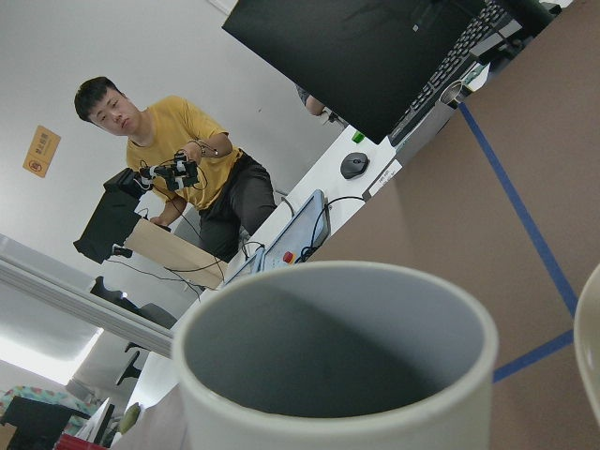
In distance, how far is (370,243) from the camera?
0.665 metres

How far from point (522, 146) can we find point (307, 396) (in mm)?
436

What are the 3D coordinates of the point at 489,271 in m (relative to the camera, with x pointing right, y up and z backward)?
(0.187, -0.048, -0.431)

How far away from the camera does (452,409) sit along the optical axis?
0.088 metres

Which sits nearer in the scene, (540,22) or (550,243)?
(550,243)

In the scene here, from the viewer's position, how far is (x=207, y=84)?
2589mm

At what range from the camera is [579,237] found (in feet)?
1.198

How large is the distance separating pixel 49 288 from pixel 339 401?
0.920 metres

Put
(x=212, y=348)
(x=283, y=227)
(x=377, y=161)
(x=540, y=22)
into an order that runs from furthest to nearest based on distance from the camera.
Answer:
(x=283, y=227) > (x=377, y=161) > (x=540, y=22) > (x=212, y=348)

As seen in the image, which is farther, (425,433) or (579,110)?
(579,110)

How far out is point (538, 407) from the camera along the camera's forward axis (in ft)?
1.051

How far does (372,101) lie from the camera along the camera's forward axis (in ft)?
2.339

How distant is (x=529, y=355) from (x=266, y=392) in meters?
0.283

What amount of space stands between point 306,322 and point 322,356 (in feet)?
0.047

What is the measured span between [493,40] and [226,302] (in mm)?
776

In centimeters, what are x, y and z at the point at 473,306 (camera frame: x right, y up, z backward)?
(4.8, -2.3, -12.1)

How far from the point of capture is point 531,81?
53.3cm

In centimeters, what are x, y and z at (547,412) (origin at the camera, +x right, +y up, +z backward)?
(17.9, -13.7, -31.4)

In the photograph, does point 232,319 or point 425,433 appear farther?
point 232,319

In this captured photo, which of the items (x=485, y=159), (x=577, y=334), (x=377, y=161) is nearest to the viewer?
(x=577, y=334)

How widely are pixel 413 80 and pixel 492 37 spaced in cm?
17.1

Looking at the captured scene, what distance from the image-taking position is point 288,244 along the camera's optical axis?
1.212 metres

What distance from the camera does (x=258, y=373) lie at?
149 mm
